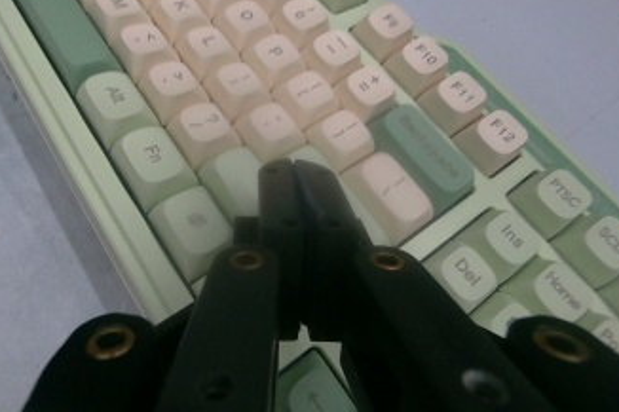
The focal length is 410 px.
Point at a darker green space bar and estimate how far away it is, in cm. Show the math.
Location: (75, 46)
Edge pixels: (30, 27), (74, 1)
Size in the image = √((74 − 30)² + (27 − 1)²) = 51 px
Actual size ≈ 1.7 cm
Depth = focal length × actual size ÷ size in the image = 410 × 1.7 ÷ 51 = 13.7 cm
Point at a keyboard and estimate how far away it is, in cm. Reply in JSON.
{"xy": [202, 65], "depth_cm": 13.6}
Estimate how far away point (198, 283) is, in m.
0.11
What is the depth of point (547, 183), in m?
0.13
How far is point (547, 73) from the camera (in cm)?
22.6
